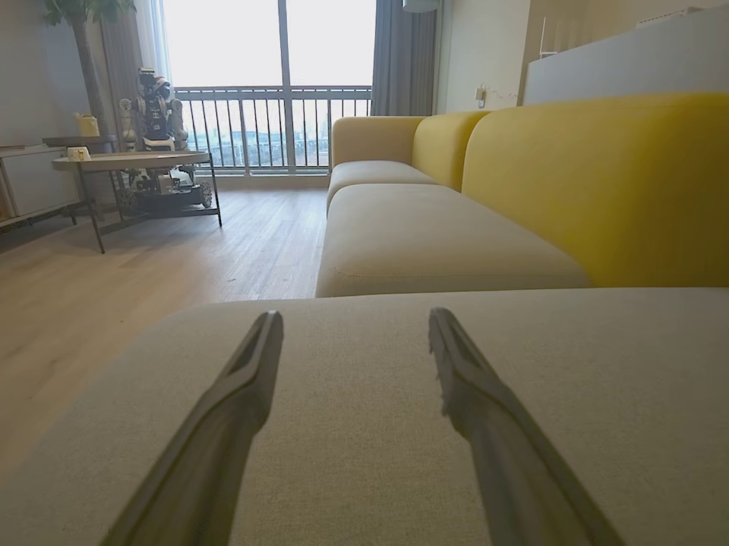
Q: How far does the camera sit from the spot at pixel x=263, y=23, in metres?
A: 3.54
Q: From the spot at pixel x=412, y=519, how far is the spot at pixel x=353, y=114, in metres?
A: 4.02
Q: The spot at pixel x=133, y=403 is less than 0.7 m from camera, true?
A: yes
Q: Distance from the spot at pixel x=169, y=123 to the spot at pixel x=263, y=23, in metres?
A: 1.65
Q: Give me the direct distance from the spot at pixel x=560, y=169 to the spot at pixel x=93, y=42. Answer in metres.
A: 3.58
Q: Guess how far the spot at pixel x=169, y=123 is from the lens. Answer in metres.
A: 2.62
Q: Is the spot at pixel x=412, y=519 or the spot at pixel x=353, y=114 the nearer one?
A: spot at pixel x=412, y=519
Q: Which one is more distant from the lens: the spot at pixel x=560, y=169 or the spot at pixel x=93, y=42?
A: spot at pixel x=93, y=42
